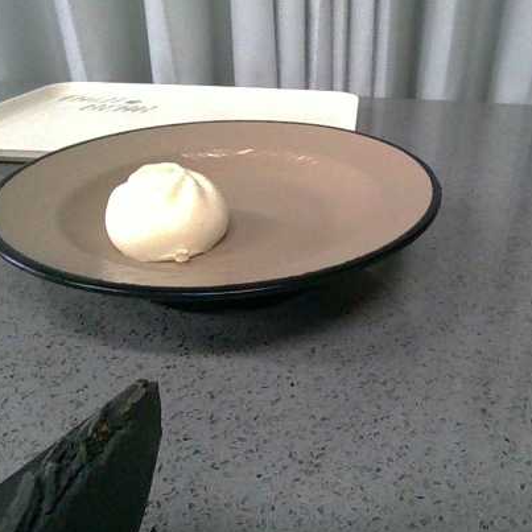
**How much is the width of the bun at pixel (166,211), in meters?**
0.056 meters wide.

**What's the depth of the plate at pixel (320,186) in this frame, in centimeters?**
I'd estimate 31.8 centimeters.

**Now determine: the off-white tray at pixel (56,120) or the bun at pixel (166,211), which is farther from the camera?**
The off-white tray.

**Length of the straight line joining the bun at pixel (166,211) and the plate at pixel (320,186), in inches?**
The distance is about 4.5 inches.

